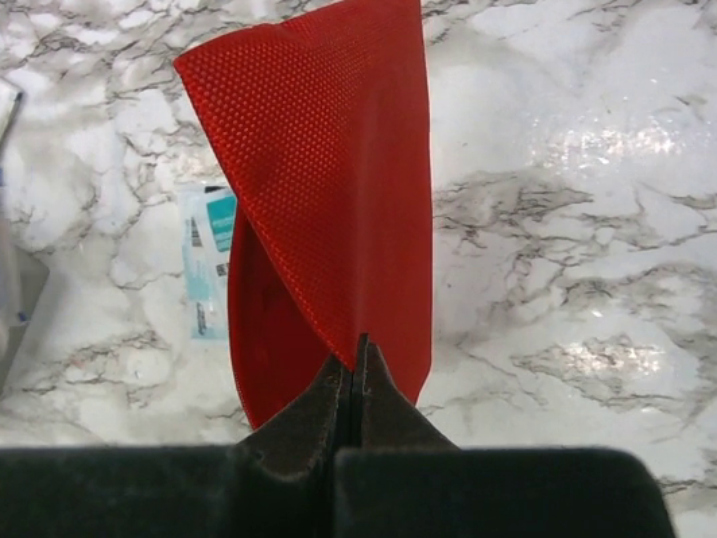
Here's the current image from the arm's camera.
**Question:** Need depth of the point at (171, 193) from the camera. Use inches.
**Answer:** About 13.6 in.

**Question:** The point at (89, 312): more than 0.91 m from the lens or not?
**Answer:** no

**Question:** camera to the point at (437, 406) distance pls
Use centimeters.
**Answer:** 31.6 cm from the camera.

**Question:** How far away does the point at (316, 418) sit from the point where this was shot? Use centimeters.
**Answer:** Depth: 9.1 cm.

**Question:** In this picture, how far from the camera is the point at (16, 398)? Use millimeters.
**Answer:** I'd say 398 mm.

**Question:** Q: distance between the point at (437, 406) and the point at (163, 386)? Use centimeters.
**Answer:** ~18.7 cm

